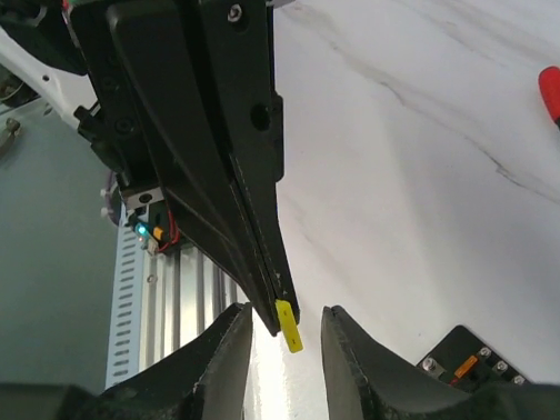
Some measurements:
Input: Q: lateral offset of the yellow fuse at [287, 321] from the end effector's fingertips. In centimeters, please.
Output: 0.3 cm to the right
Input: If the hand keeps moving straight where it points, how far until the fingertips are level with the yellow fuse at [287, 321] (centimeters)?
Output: 0.9 cm
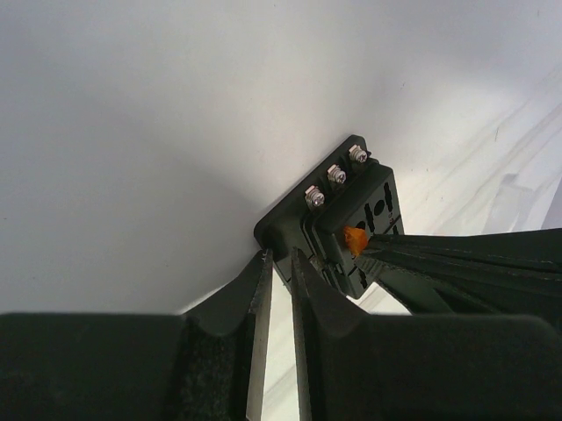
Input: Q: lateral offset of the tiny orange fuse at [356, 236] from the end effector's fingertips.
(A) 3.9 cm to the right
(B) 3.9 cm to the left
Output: (A) 3.9 cm to the right
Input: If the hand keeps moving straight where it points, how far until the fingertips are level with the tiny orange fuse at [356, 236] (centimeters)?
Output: 0.6 cm
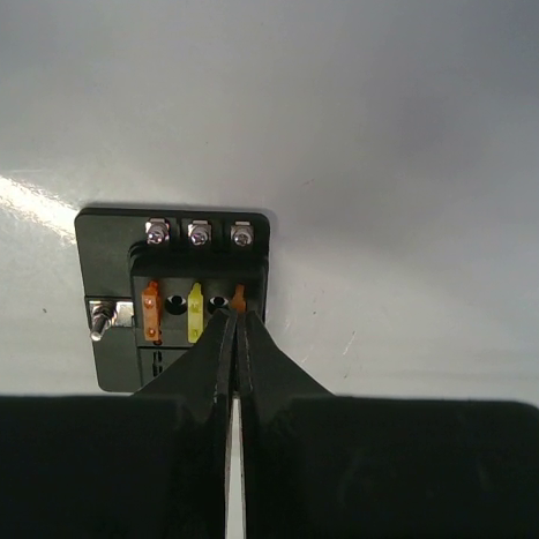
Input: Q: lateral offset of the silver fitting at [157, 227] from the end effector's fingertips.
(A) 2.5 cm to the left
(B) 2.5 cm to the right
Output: (A) 2.5 cm to the left
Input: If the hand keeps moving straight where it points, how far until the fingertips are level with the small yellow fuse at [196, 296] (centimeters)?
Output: 0.7 cm
